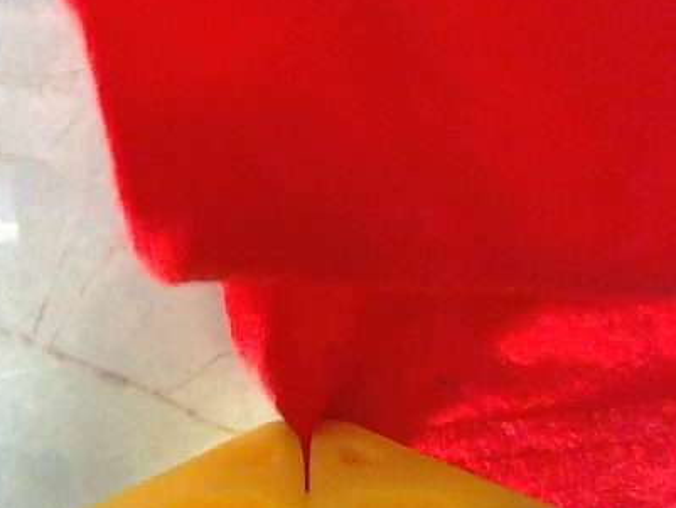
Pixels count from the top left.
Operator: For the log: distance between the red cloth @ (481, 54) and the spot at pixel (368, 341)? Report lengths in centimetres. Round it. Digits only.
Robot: 4
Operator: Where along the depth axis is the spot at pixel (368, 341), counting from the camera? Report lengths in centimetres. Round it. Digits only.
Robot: 9
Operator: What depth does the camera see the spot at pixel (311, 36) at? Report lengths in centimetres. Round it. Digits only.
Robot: 7
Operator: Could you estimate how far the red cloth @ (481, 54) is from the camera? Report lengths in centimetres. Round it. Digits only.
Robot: 8
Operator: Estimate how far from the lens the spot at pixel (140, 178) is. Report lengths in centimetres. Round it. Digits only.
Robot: 7
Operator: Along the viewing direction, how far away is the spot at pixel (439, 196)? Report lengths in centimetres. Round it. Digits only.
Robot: 8
